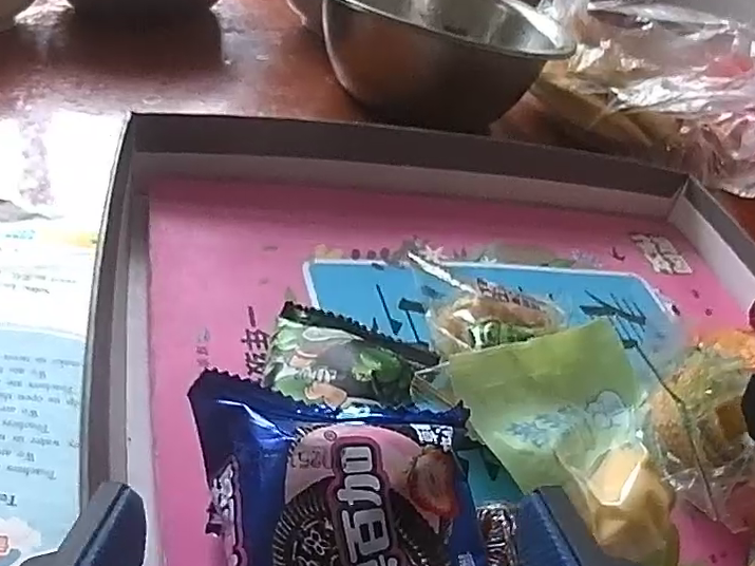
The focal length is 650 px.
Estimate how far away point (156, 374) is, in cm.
19.0
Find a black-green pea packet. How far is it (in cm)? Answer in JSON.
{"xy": [329, 359], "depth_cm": 17.7}
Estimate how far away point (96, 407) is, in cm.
14.9
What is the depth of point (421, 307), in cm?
24.0
